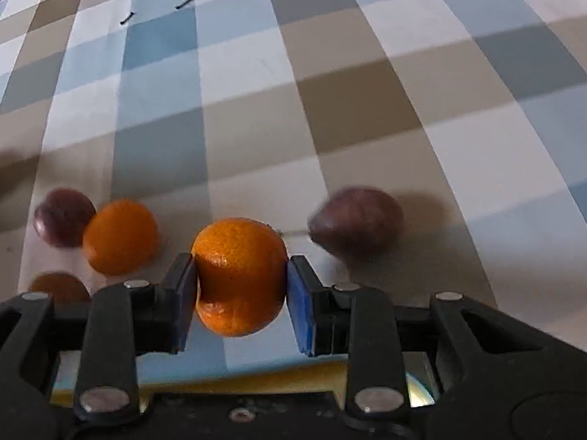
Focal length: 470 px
Input: If you subtract the horizontal image position of the dark purple round fruit @ (64, 217) from that of the blurred purple fruit @ (355, 222), measured from the left edge, is the result positive?
[A] no
[B] yes
Output: [B] yes
Input: To put the dark purple round fruit @ (64, 217) on the opposite side of the blurred purple fruit @ (355, 222) in the camera's view, should it be moved left or right?
[A] left
[B] right
Output: [B] right
Input: With +z pointing forward from the camera, does the dark purple round fruit @ (64, 217) have the lesser z coordinate compared with the bright orange mandarin @ (239, 284)?
[A] no
[B] yes
Output: [A] no
Input: A robot ignoring depth compares the image sizes of the blurred purple fruit @ (355, 222) and the bright orange mandarin @ (239, 284). Would it underestimate or overestimate the true size of the blurred purple fruit @ (355, 222) relative to the bright orange mandarin @ (239, 284)?
[A] underestimate
[B] overestimate
Output: [A] underestimate
